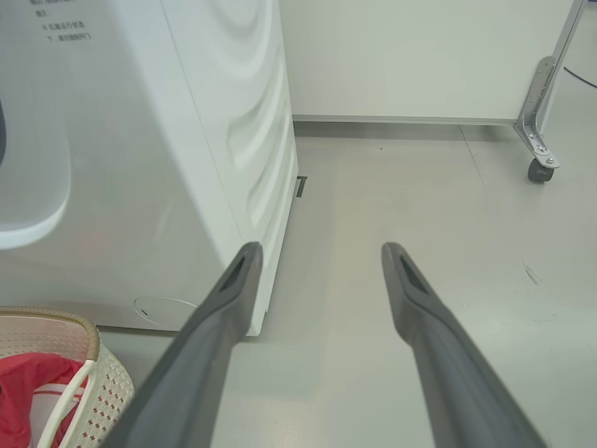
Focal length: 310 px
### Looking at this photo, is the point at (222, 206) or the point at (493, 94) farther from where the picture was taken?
The point at (493, 94), I'd say.

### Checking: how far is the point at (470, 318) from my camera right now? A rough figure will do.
Looks like 47 cm.

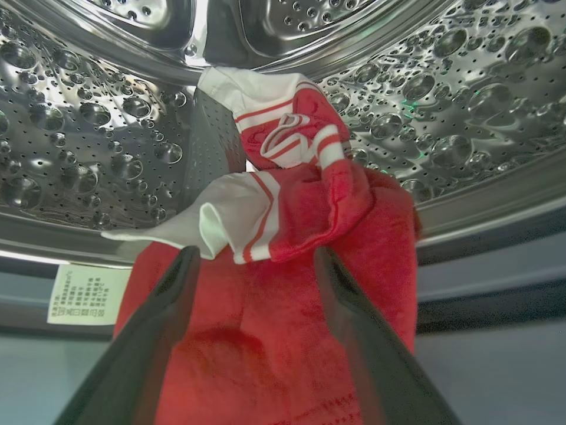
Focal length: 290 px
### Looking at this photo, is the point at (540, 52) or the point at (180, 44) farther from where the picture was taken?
The point at (180, 44), I'd say.

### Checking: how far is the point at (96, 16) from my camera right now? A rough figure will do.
Looks like 27 cm.

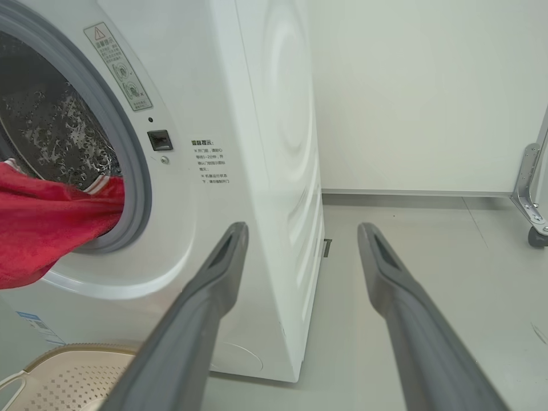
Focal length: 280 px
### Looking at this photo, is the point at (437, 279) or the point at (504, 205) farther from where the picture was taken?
The point at (504, 205), I'd say.

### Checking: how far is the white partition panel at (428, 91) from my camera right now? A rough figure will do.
Looks like 74 cm.

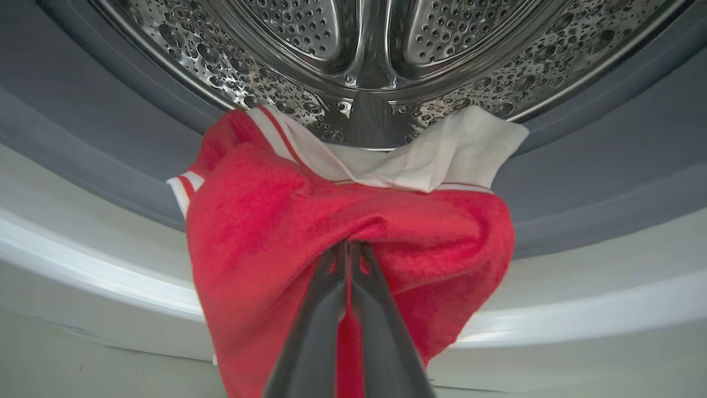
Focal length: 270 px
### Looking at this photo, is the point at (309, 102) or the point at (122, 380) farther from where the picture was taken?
The point at (309, 102), I'd say.

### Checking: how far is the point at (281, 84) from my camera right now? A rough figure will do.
Looks like 37 cm.

